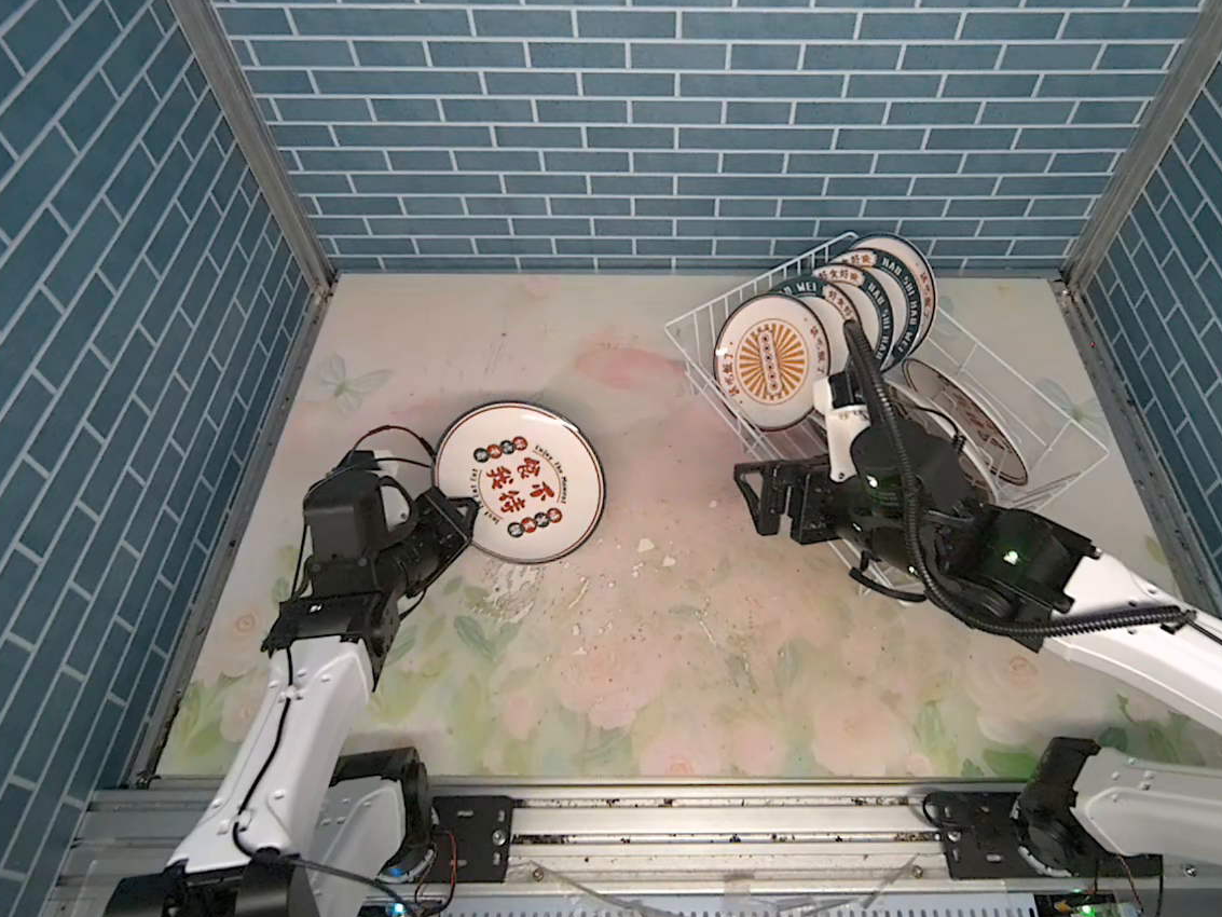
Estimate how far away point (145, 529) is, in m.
0.858
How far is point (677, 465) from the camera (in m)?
1.024
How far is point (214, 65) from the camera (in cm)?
97.0
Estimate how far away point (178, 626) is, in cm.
92.3
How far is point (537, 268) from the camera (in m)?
1.248
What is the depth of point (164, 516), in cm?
88.9
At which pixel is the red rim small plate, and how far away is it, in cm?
(924, 275), 103.0 cm
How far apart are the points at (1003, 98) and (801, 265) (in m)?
0.336
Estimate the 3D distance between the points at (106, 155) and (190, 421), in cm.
30.9
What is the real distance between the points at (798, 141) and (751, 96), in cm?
9.8
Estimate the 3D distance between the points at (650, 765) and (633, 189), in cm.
73.6
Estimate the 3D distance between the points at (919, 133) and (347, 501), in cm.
84.6
